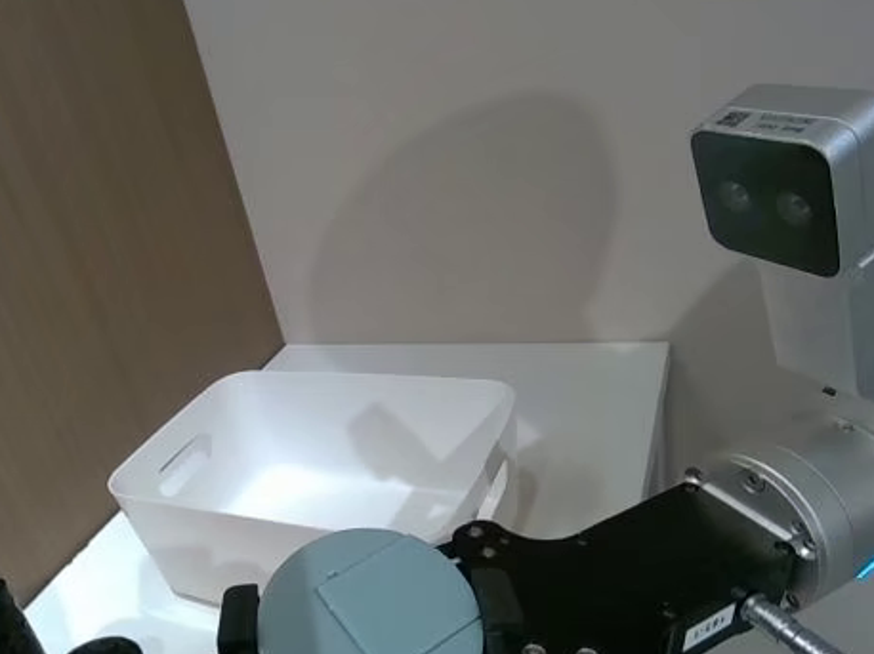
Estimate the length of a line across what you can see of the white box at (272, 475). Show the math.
Actual span ≈ 31.6 cm
Edges: (127, 514), (512, 411)
Span in the image = √((512 − 127)² + (514 − 411)²) = 399 px
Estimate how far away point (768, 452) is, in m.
0.252
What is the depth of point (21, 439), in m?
0.673
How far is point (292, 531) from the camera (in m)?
0.509
